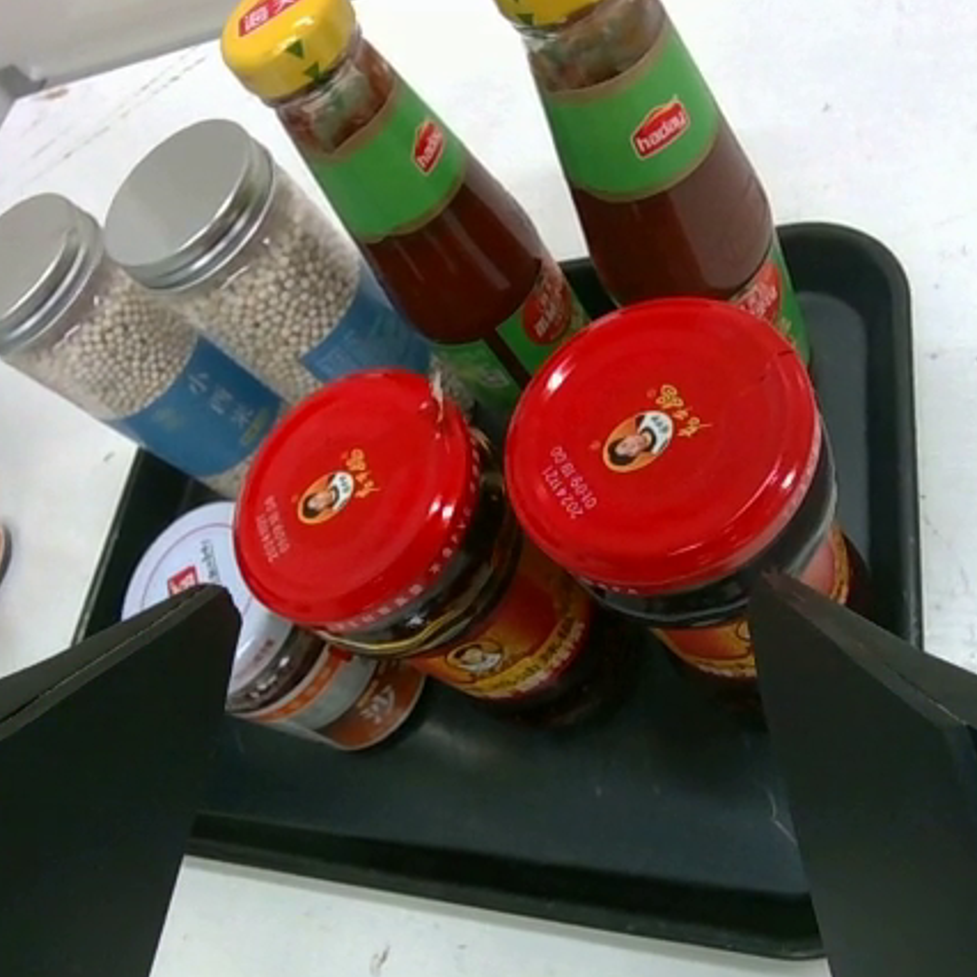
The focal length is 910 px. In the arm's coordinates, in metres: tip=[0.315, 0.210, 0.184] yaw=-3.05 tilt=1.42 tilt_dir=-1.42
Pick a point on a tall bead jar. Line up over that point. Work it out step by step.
Tall bead jar: pixel (40, 296)
Spot straight below the gripper: (732, 789)
Error right in the image ≈ -0.167 m
Error up in the image ≈ 0.141 m
Image right, in the arm's axes = (cos(yaw), sin(yaw)) = (cos(-3.05), sin(-3.05)) = (-0.996, -0.091)
Image up, in the arm's axes = (-sin(yaw), cos(yaw)) = (0.091, -0.996)
Move = error right · image right + error up · image up = -0.167 · (-0.996, -0.091) + 0.141 · (0.091, -0.996) = (0.179, -0.125) m
Goal = tip + move = (0.315, 0.210) + (0.179, -0.125) = (0.494, 0.085) m
Distance to move = √(0.179² + (-0.125)²) = 0.218 m
Already lined up (within 0.02 m)? 0.218 ≥ 0.02, so no
